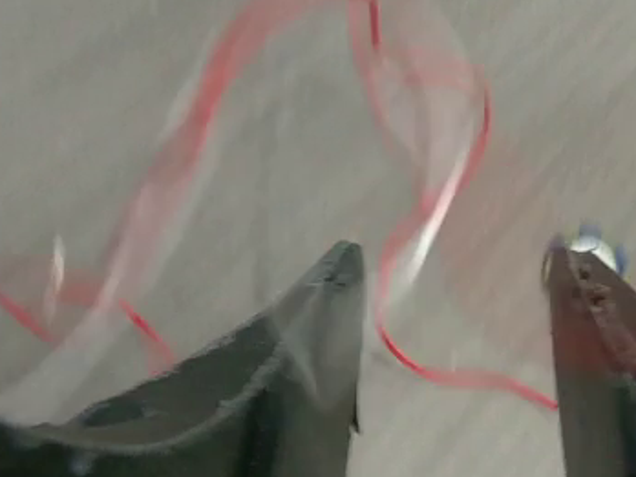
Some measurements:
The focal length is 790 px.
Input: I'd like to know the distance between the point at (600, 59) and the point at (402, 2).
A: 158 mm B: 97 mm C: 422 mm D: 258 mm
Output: B
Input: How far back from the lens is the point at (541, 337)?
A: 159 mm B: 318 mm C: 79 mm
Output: B
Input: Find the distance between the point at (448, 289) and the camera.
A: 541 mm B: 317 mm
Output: B
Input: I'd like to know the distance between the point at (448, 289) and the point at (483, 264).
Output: 19 mm
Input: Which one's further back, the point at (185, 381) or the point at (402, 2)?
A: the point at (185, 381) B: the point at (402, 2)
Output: B
